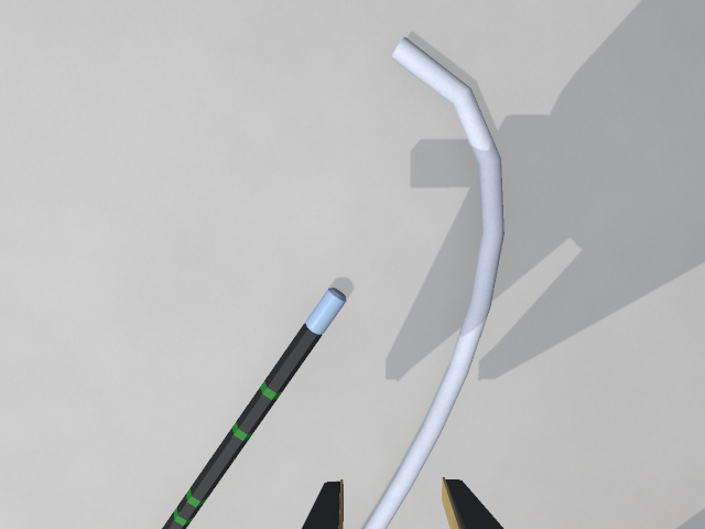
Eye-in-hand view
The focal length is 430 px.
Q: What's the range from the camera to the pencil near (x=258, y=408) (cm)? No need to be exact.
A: 14cm.
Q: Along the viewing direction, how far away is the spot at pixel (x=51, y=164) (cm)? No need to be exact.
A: 13cm.
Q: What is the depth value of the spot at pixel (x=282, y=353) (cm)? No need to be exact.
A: 14cm.
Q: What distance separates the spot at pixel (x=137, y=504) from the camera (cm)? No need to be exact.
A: 15cm.
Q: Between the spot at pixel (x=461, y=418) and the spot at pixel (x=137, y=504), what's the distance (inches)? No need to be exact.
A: 5in.
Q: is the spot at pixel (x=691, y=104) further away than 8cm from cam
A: Yep.
